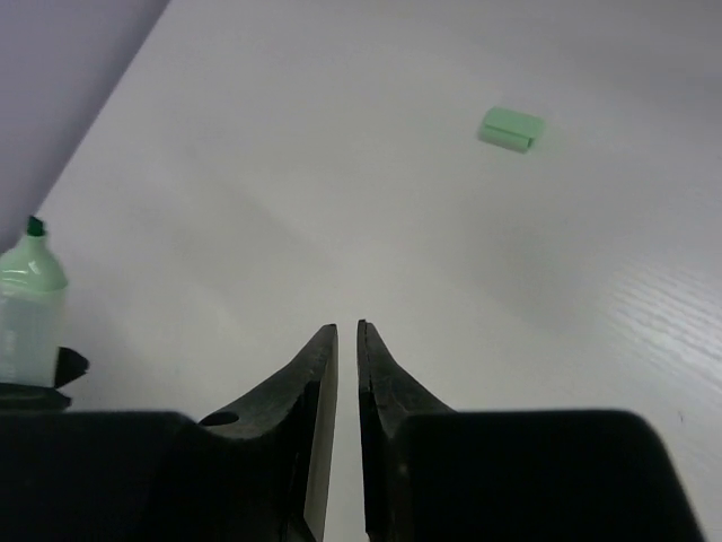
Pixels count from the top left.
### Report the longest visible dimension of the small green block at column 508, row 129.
I'd say 40 mm.

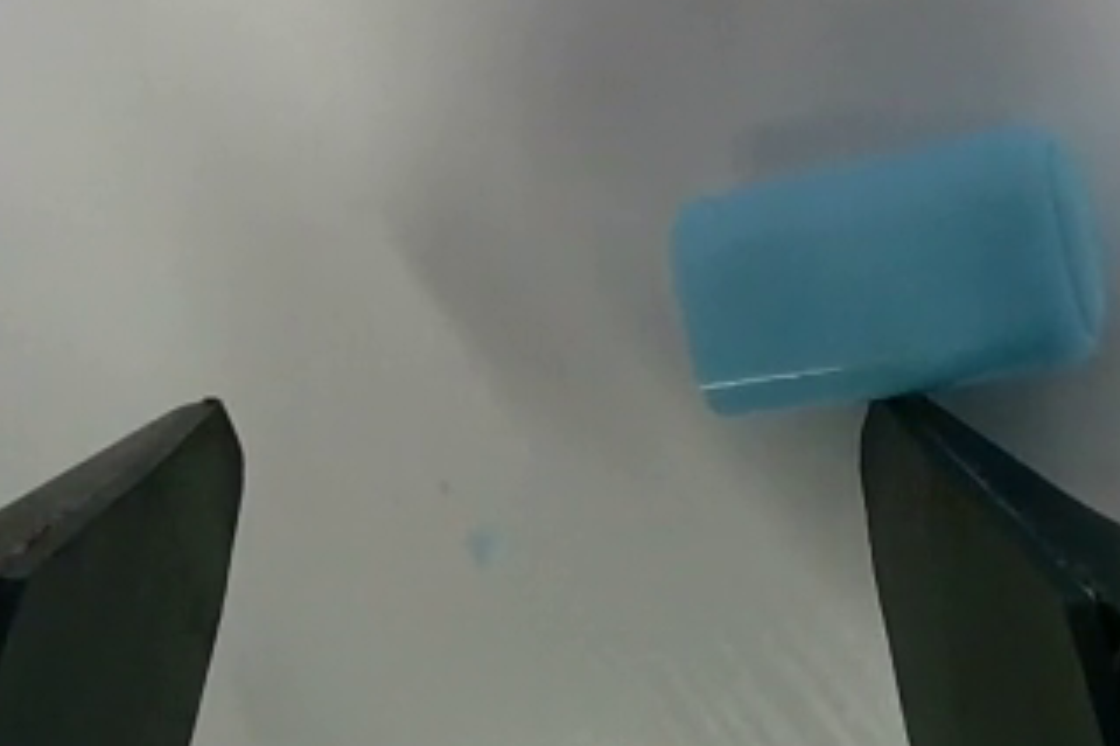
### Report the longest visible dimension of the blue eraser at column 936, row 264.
I'd say 41 mm.

